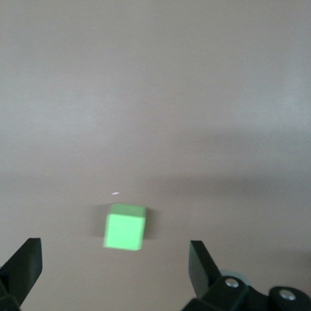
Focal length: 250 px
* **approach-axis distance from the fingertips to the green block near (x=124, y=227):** 0.254 m.
